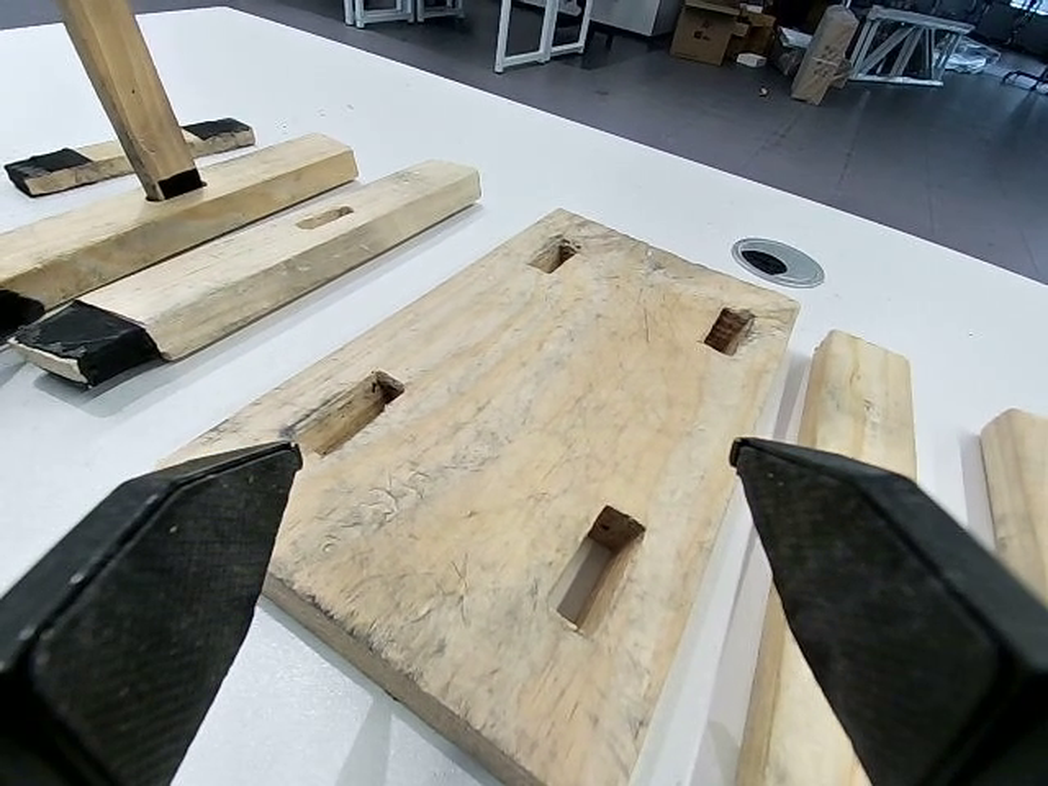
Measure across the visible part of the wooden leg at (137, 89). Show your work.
Real size ≈ 2.5 cm
Edges: (103, 104), (158, 81)
Apparent size = √((158 - 103)² + (104 - 81)²) = 60 px
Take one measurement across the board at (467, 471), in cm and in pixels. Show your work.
Real size ≈ 14.0 cm
Edges: (262, 397), (707, 559)
Apparent size = √((707 - 262)² + (559 - 397)²) = 474 px
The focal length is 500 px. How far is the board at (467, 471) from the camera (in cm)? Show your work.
Distance from the camera = focal length × real size / apparent size = 500 × 14.0 / 474 = 14.8 cm
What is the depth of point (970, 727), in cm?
4.6
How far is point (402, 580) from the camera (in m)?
0.120
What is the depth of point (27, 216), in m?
0.246
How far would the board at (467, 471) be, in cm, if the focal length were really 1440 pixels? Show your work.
Distance from the camera = focal length × real size / apparent size = 1440 × 14.0 / 474 = 42.5 cm
